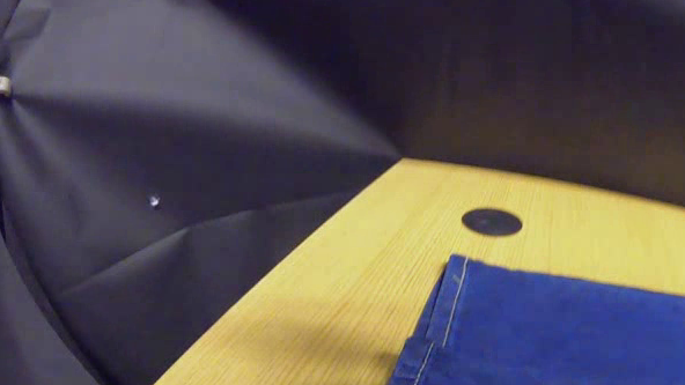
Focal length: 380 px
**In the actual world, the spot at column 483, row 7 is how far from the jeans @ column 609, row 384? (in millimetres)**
331 millimetres

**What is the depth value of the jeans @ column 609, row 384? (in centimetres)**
13.0 centimetres

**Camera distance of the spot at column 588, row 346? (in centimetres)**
15.8 centimetres

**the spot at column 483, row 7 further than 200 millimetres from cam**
yes

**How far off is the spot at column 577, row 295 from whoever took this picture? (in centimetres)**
19.9 centimetres

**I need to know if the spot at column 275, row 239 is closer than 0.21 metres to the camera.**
no

